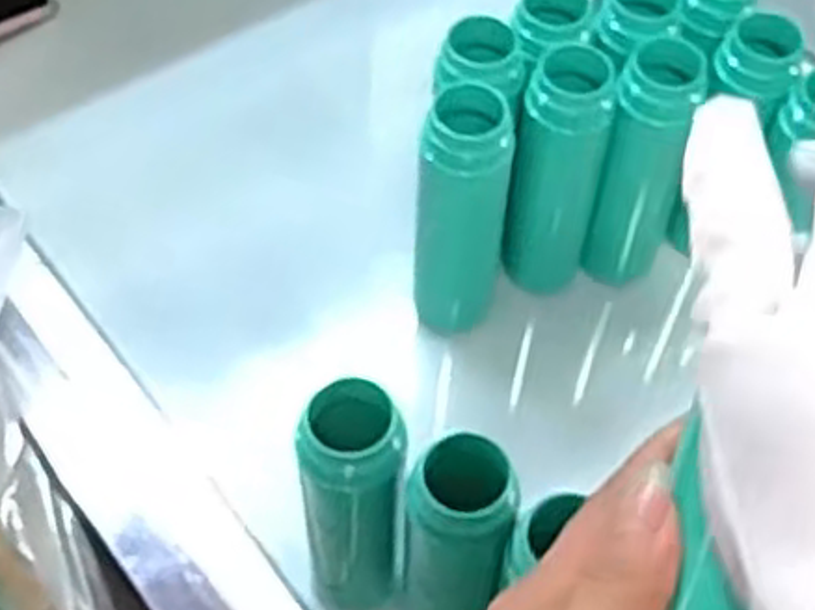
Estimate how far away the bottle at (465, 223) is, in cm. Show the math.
Edge pixels: (473, 82), (447, 335)
True size ≈ 13.5 cm
Size in the image = √((473 - 447)² + (335 - 82)²) = 254 px
Focal length ≈ 1200 px
Depth = focal length × true size / size in the image = 1200 × 13.5 / 254 = 63.8 cm
